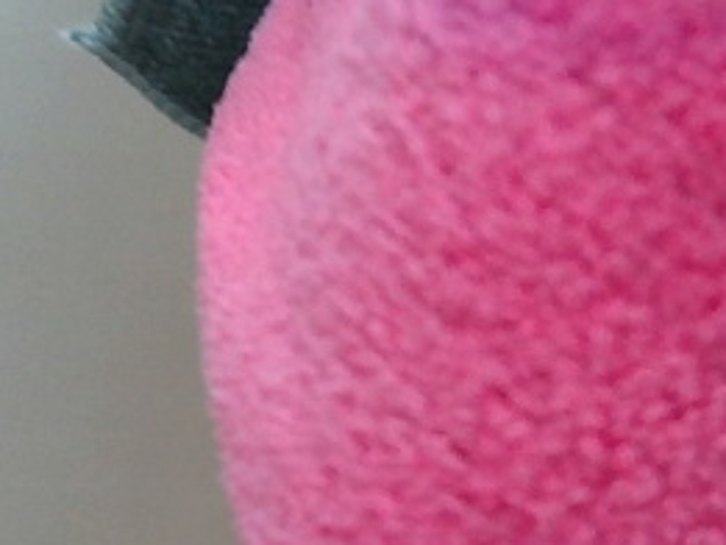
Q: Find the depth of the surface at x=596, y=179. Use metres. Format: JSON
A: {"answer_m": 0.082}
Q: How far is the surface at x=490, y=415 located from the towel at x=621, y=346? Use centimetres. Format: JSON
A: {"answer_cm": 1.2}
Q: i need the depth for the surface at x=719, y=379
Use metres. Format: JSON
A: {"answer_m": 0.080}
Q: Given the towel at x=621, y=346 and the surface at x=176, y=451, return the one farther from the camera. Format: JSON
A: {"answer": "surface at x=176, y=451"}
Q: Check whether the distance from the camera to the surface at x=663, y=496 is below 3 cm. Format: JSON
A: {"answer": false}
